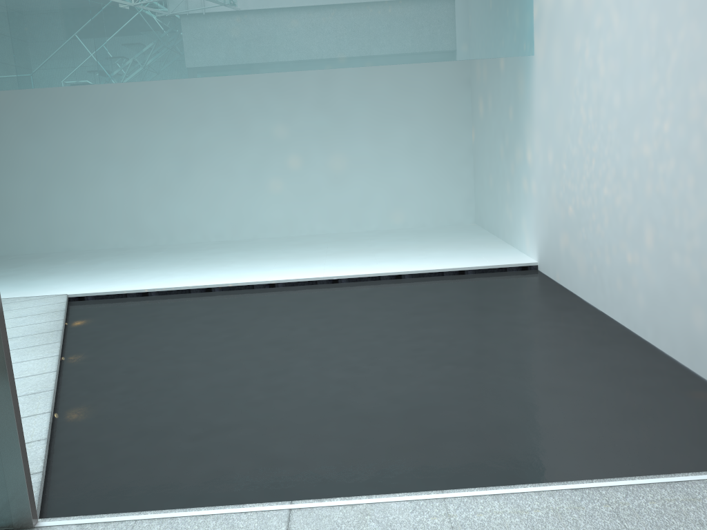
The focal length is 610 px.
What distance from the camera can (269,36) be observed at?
450 cm

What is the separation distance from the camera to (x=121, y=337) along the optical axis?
3.76m

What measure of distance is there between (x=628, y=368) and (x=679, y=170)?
0.91 metres

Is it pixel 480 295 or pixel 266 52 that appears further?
pixel 266 52

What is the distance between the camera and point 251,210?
23.0ft

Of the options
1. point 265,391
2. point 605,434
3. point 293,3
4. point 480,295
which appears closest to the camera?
point 605,434

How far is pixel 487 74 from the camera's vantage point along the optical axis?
6.01 m

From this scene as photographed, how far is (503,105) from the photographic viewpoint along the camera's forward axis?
18.1 ft

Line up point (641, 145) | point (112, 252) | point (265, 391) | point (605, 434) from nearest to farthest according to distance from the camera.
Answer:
point (605, 434)
point (265, 391)
point (641, 145)
point (112, 252)

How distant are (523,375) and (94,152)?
5747 mm

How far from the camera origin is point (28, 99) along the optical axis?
6761 millimetres

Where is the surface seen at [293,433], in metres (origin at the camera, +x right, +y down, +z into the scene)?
(-0.23, 0.73, 2.36)

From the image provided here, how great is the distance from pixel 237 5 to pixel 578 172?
2673 mm

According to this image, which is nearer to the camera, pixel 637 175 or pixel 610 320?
pixel 637 175

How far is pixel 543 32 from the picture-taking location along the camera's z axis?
14.2ft

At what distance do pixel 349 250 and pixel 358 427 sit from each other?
11.8 feet

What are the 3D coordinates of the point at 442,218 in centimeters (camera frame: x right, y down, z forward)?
(103, -29, 706)

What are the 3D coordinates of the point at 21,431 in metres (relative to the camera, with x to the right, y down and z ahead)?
(-0.94, 0.53, 1.73)

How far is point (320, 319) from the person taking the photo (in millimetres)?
3861

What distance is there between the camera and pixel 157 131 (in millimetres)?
6842

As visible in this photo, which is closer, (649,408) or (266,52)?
(649,408)

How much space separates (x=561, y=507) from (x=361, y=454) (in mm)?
724

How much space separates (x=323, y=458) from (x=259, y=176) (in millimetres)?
5116
